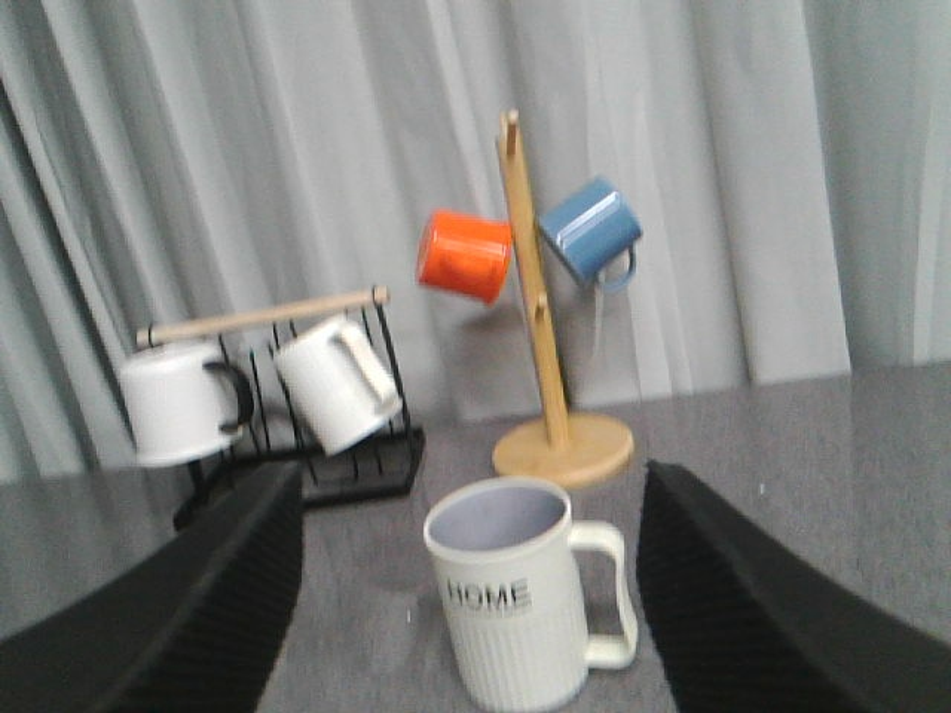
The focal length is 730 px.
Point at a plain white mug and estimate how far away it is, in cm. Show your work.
Location: (338, 382)
Edges: (307, 331), (369, 434)
Span in the image = √((369 - 307)² + (434 - 331)²) = 120 px
Actual span ≈ 10.7 cm
Depth = focal length · actual span / span in the image = 730 · 10.7 / 120 = 65.1 cm
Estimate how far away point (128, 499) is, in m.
0.761
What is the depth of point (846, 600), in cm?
7.6
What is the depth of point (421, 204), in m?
0.776
